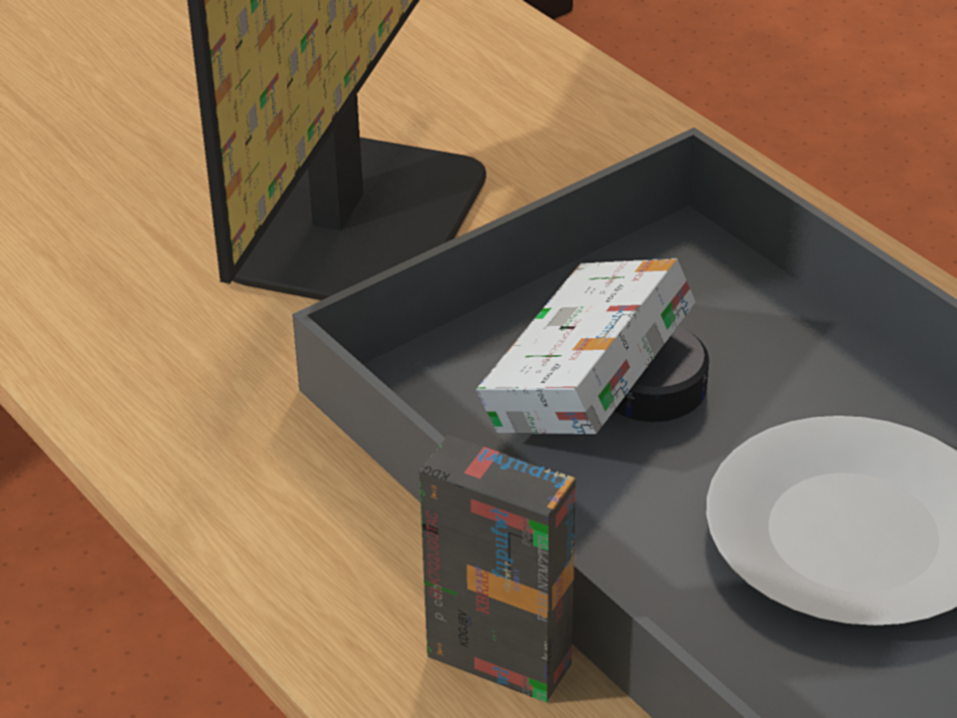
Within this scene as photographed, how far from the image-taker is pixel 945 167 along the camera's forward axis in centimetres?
289.1

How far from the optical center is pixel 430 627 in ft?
4.559

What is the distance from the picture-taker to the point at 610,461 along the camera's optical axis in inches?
61.06

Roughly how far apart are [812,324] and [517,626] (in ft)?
1.472

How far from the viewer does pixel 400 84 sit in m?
1.951

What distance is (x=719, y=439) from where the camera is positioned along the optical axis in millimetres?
1568

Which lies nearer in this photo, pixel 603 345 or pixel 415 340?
pixel 603 345

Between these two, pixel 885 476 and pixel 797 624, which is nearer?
pixel 797 624

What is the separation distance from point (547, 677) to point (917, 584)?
0.272 meters

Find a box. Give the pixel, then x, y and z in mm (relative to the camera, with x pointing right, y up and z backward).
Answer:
(497, 565), at (12, -129, -1319)

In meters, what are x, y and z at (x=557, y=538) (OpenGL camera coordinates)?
(0.049, -0.111, -1.298)

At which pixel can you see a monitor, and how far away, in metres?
(300,111), 1.587 metres

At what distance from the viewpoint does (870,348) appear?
1.646 m

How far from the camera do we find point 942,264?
272.3 cm

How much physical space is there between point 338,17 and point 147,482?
1.270ft

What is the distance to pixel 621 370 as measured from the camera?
1519mm

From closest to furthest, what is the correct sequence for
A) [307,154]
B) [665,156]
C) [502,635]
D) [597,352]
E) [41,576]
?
[502,635] → [597,352] → [307,154] → [665,156] → [41,576]

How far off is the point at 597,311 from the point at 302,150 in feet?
0.850

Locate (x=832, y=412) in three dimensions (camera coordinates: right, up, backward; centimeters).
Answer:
(26.7, -4.0, -158.9)
